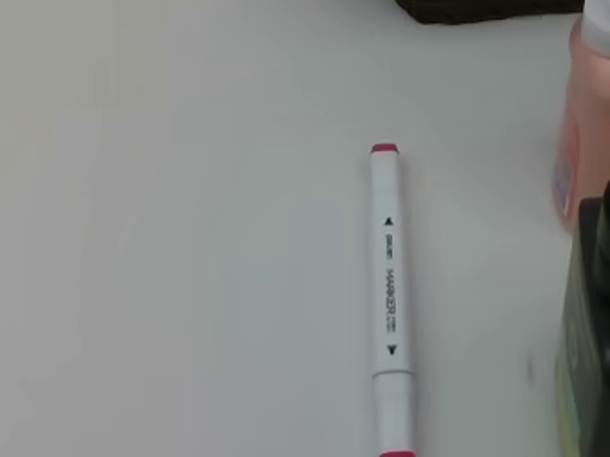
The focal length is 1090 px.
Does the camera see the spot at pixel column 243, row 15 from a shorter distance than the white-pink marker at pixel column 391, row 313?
No
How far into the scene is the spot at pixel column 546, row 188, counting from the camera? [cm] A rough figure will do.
About 46cm.
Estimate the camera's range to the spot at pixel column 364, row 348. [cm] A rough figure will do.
I'd estimate 42cm.
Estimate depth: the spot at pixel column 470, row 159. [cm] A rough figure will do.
48cm or so.
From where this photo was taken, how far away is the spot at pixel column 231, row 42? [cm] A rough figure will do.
I'd say 53cm.
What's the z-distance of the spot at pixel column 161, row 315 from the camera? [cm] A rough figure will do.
About 44cm from the camera.
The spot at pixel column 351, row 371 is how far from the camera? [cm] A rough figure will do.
The camera is 42cm from the spot at pixel column 351, row 371.
